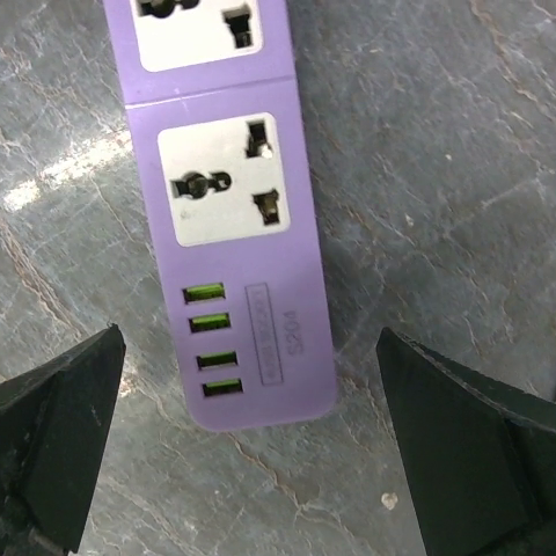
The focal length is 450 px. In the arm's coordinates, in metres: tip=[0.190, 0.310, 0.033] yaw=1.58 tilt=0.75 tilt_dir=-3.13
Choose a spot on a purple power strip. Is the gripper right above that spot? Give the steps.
Purple power strip: at (224, 221)
Going straight down, the gripper lands at: (250, 342)
Gap right in the picture ≈ -0.007 m
Gap up in the picture ≈ 0.039 m
Picture right, in the arm's axes = (cos(yaw), sin(yaw)) = (cos(1.58), sin(1.58)) = (-0.009, 1.000)
Picture up, in the arm's axes = (-sin(yaw), cos(yaw)) = (-1.000, -0.009)
Move = gap right × picture right + gap up × picture up = -0.007 × (-0.009, 1.000) + 0.039 × (-1.000, -0.009) = (-0.039, -0.007) m
Goal = tip + move = (0.190, 0.310) + (-0.039, -0.007) = (0.151, 0.303) m
Length of the move = √((-0.039)² + (-0.007)²) = 0.040 m
Lined up (within 0.02 m)? 0.040 ≥ 0.02, so no
